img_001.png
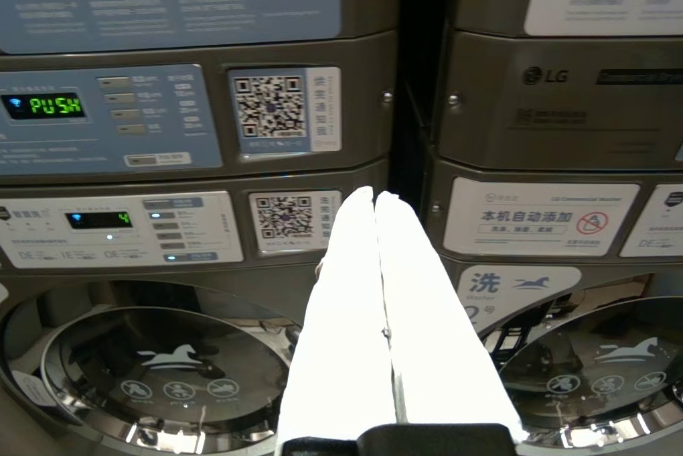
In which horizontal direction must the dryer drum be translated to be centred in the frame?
left

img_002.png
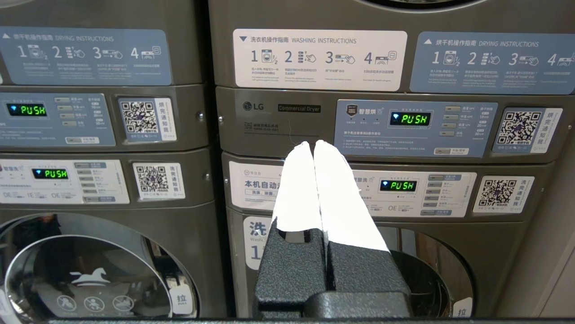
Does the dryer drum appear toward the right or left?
left

